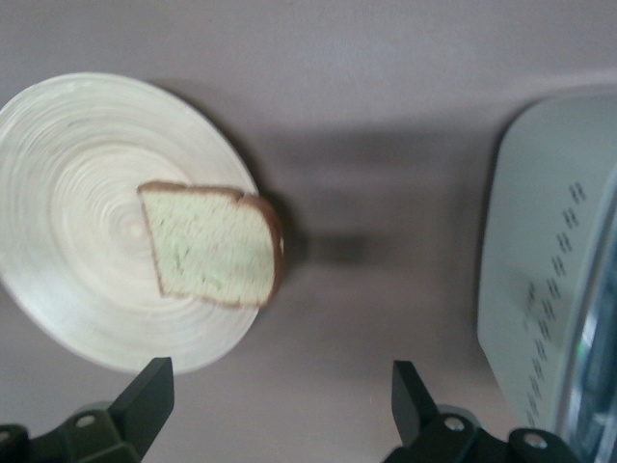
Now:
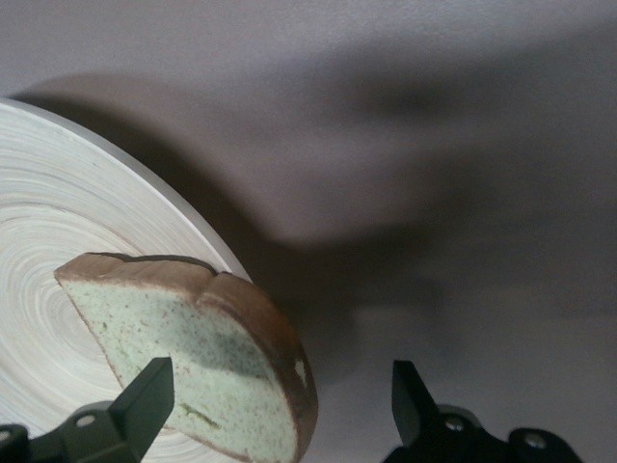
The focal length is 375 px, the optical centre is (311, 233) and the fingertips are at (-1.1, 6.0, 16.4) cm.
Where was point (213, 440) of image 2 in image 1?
[217, 297]
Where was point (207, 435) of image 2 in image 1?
[214, 294]
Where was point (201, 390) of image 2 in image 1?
[220, 260]
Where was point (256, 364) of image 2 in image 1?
[262, 237]
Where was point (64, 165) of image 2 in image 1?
[170, 124]
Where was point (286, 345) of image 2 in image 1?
[277, 233]
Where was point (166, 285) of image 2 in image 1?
[221, 192]
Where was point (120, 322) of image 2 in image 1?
[176, 219]
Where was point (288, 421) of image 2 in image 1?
[272, 269]
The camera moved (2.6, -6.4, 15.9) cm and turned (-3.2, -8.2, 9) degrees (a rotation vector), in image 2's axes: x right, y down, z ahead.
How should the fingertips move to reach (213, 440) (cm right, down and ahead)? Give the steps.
Match in image 1: (217, 297)
Lens distortion: small
Corrected for the turn = (217, 297) rotated by (3.2, 8.2, -9) degrees = (282, 284)
Disparity in y = 284 - 440 = -156 px
Pixels from centre = 284 - 233 = 51 px
Depth = (focal length * move down - pixels from centre * move ahead) / disparity = (375 * (-6.4) - 51 * 15.9) / (-156) = (-2400 - 810.9) / (-156) = -3210.9 / (-156) = 20.6 cm
Right of the camera = (x - centre x) * depth / focal length = (213 - 311) * 20.6 / 375 = -5.4 cm
Down from the camera = (y - centre y) * depth / focal length = (440 - 233) * 20.6 / 375 = 11.4 cm
Offset = (right, down, depth) - fingertips = (-5.4, 11.4, 20.6) - (-1.1, 6.0, 16.4) = (-4.3, 5.4, 4.2) cm
Between the fingers? no
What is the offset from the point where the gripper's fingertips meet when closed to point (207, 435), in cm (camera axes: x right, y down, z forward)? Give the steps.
Match in image 1: (214, 294)
Lens distortion: small
Corrected for the turn = (214, 294) rotated by (3.2, 8.2, -9) degrees = (279, 281)
Disparity in y = 281 - 435 = -154 px
Pixels from centre = 281 - 233 = 48 px
Depth = (focal length * move down - pixels from centre * move ahead) / disparity = (375 * (-6.4) - 48 * 15.9) / (-154) = (-2400 - 763.2) / (-154) = -3163.2 / (-154) = 20.5 cm
Right of the camera: about -5.7 cm
Down from the camera: about 11.2 cm
Offset = (right, down, depth) - fingertips = (-5.7, 11.2, 20.5) - (-1.1, 6.0, 16.4) = (-4.6, 5.2, 4.1) cm
Between the fingers? no
